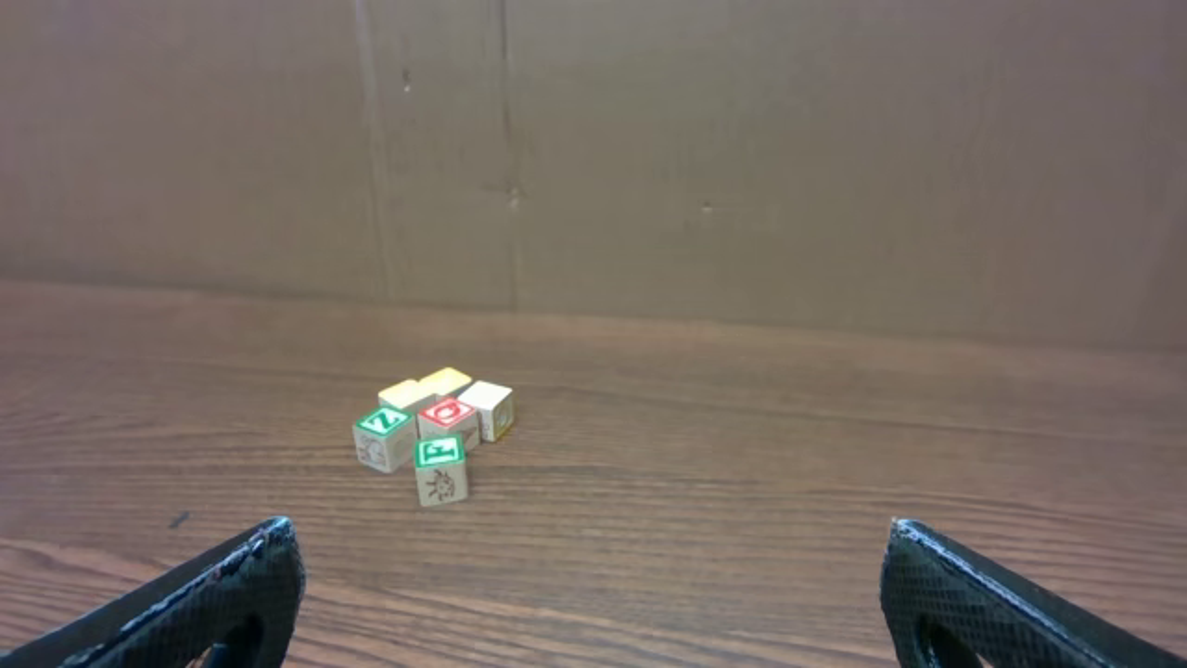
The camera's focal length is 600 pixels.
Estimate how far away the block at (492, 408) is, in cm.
44.2
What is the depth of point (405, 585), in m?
0.32
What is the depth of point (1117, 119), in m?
0.49
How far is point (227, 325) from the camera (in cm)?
61.5
